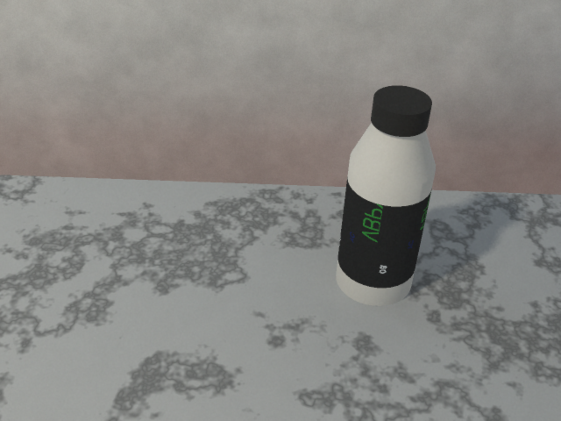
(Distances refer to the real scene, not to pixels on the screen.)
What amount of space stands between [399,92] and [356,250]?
93mm

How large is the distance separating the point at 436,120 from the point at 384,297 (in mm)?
206

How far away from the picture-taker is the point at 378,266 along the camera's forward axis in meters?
0.41

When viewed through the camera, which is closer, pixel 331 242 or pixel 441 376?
pixel 441 376

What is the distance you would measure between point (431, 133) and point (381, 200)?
22.3cm

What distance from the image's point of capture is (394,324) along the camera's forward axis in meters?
0.42

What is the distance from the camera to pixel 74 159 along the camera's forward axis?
0.61m

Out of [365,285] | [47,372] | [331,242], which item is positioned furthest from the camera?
[331,242]

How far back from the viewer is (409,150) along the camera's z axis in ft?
1.23

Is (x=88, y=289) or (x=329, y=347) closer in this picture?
(x=329, y=347)

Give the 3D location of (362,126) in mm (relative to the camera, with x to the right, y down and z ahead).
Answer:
(66, -68, 587)

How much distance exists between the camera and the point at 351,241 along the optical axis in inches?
16.34

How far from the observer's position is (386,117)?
367mm

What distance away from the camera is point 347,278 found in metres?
0.43

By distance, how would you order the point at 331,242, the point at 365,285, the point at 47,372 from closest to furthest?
the point at 47,372
the point at 365,285
the point at 331,242

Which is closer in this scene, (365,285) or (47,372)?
(47,372)

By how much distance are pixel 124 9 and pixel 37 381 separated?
27.6cm

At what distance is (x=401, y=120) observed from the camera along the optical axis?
14.35 inches

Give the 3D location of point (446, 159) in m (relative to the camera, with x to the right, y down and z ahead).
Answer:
(0.138, -0.043, 0.606)

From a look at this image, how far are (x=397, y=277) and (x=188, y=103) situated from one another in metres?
0.24

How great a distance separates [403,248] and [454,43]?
0.675ft

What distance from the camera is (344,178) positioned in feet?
2.03

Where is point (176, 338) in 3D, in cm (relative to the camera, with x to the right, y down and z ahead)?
(-5.8, 7.2, 40.8)
